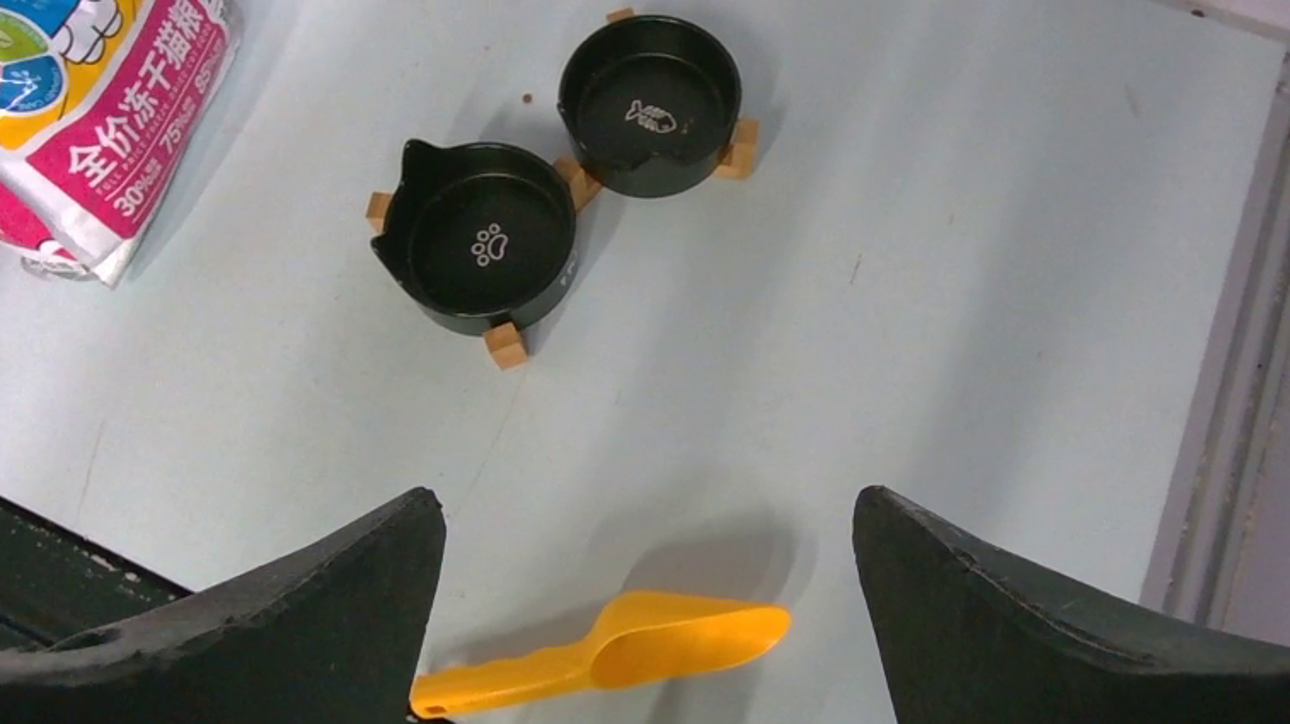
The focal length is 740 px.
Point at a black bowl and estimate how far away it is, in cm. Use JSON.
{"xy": [650, 97], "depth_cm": 53.6}
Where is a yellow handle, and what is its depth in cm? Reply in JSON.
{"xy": [524, 680], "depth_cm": 43.2}
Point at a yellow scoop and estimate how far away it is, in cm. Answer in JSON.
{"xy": [665, 634], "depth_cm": 42.8}
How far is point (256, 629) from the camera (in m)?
0.08
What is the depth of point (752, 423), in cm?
49.9
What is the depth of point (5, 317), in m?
0.53
